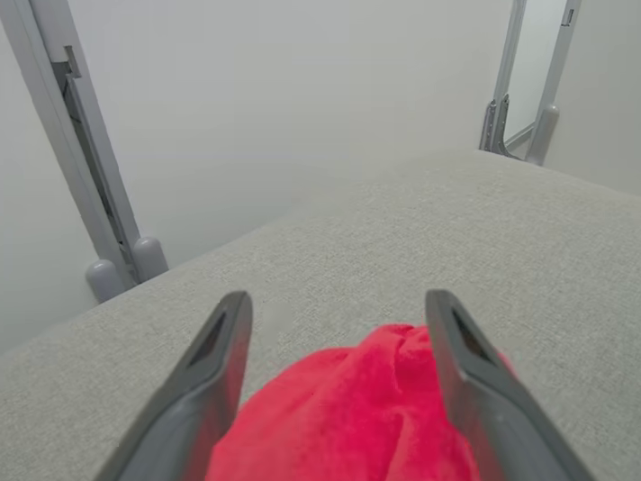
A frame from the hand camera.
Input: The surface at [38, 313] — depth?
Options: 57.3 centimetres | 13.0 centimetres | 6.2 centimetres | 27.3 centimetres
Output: 57.3 centimetres
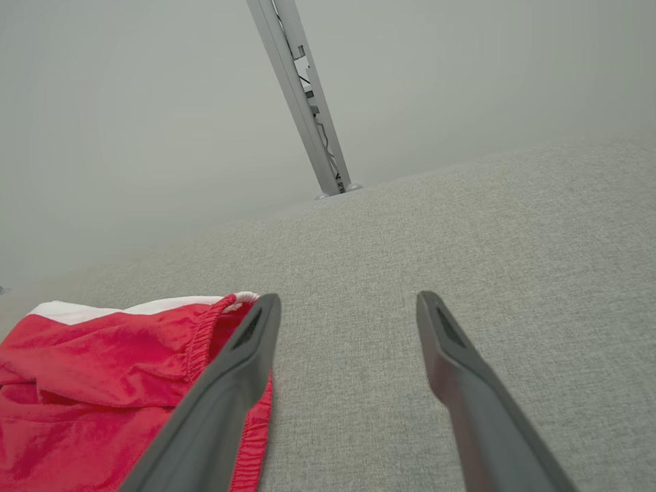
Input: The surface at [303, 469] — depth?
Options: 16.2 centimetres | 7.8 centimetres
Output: 16.2 centimetres
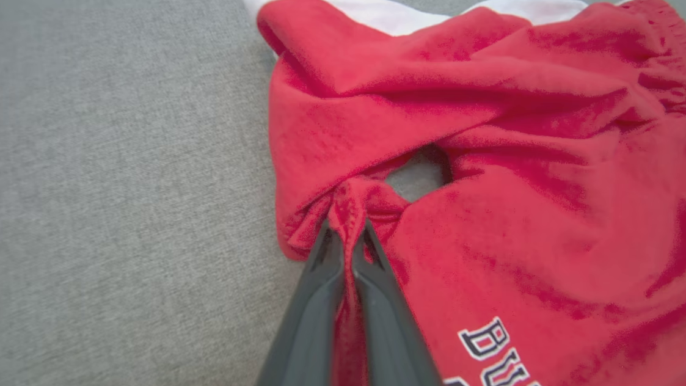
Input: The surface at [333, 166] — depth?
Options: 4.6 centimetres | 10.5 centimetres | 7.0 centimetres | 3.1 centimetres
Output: 10.5 centimetres
